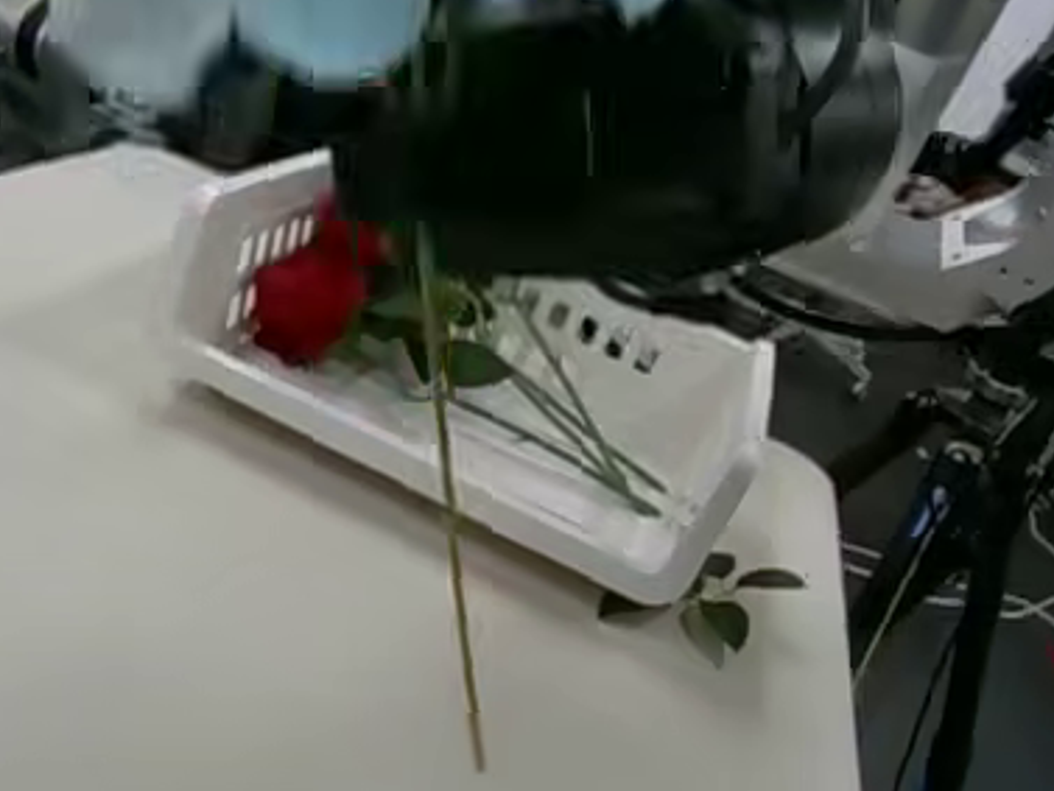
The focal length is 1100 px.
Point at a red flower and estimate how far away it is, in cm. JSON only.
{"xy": [306, 297], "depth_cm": 72.6}
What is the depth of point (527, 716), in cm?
54.8
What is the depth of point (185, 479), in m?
0.612
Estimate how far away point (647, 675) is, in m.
0.617
